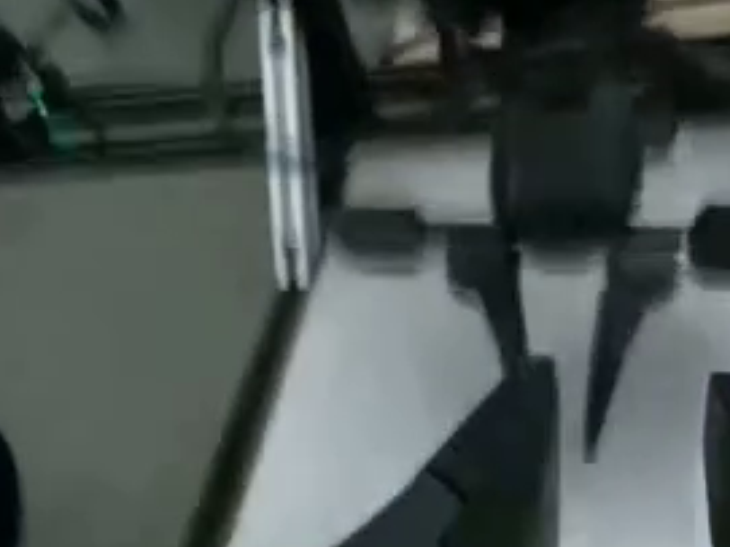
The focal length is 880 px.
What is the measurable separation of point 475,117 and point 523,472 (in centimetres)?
52.7

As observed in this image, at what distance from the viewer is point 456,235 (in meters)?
0.38

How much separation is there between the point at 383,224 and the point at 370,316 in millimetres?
121

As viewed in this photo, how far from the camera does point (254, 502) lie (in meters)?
0.43

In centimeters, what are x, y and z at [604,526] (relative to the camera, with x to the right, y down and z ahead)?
(10.5, 11.2, 37.3)

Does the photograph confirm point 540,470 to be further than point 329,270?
No

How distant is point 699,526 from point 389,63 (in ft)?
1.25

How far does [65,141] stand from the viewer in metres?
0.70

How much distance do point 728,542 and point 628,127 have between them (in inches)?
10.20

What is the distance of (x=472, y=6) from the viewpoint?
13.83 inches

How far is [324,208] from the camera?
1.884ft

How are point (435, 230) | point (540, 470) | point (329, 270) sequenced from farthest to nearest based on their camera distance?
1. point (329, 270)
2. point (435, 230)
3. point (540, 470)

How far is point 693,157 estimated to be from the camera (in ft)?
1.70

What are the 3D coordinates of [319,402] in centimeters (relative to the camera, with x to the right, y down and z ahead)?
(-2.1, 6.6, 46.5)

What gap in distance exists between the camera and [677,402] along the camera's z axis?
405 mm

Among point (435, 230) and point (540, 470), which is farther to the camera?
point (435, 230)

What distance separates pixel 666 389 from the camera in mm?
411

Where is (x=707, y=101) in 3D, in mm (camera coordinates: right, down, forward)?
(224, -114, 542)

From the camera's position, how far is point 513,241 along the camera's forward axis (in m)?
0.37

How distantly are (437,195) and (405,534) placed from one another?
49.4 centimetres

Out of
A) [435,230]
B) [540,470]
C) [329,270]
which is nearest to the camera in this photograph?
[540,470]

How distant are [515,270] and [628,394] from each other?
3.83 inches
